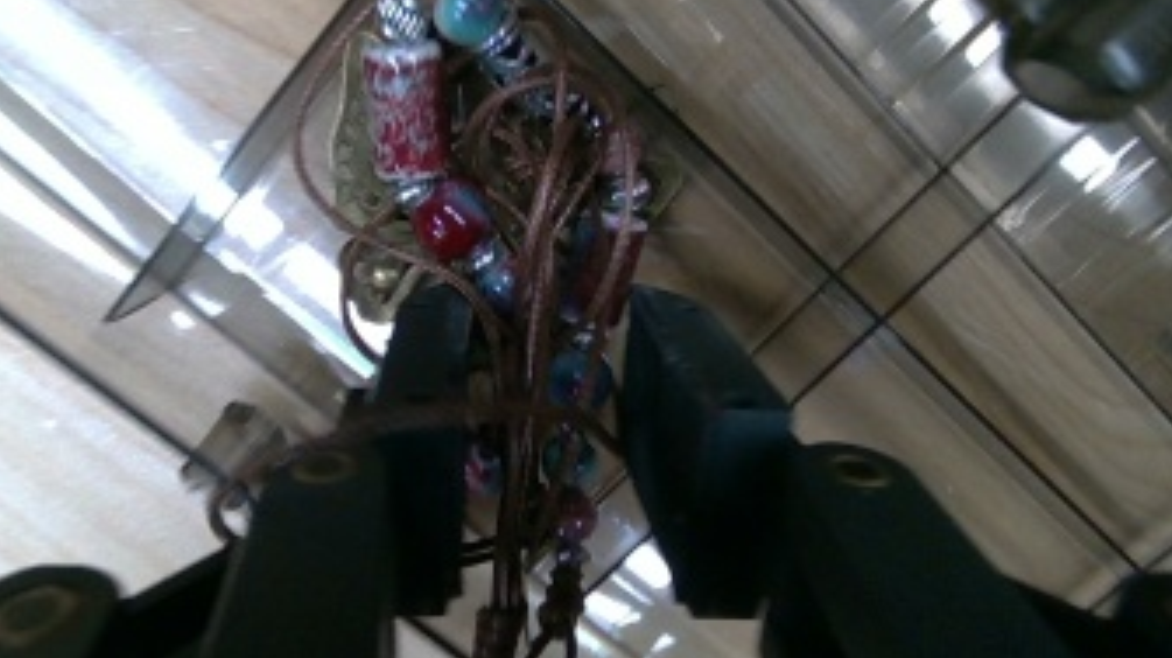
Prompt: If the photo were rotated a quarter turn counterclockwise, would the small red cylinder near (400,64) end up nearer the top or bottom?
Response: bottom

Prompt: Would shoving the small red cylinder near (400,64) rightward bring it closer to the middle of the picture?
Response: yes

